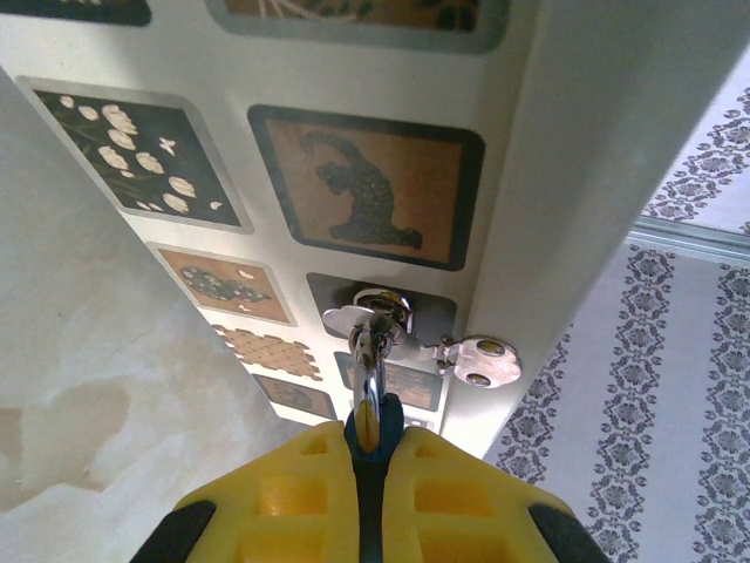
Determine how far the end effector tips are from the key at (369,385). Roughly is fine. 0.02 meters
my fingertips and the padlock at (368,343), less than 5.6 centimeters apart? yep
